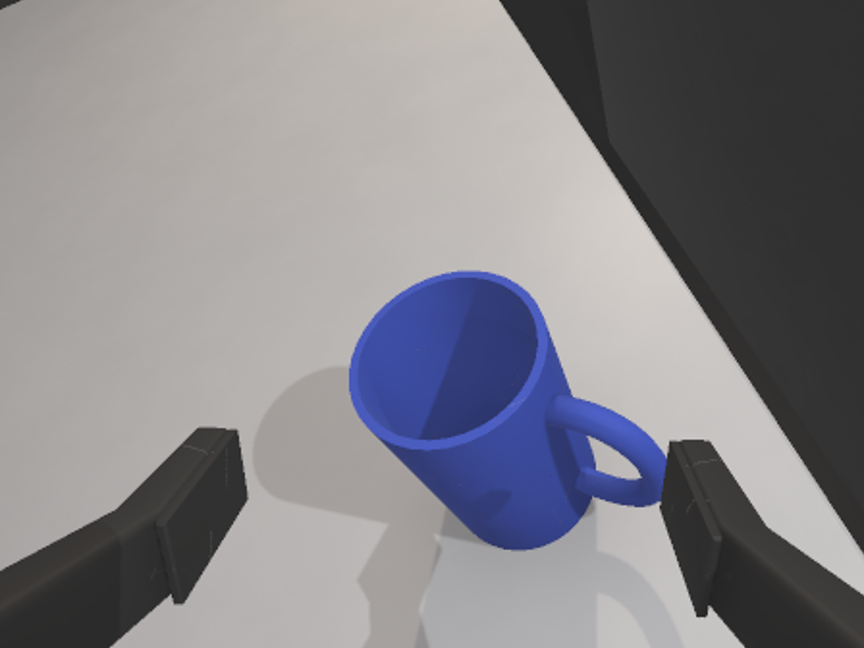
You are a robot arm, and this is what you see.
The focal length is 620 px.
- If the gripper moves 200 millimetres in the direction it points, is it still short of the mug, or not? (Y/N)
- N
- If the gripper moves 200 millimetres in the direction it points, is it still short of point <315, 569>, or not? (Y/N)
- N
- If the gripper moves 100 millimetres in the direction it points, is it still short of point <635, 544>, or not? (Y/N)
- N
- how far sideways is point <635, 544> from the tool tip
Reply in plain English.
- 63 millimetres right, roughly.
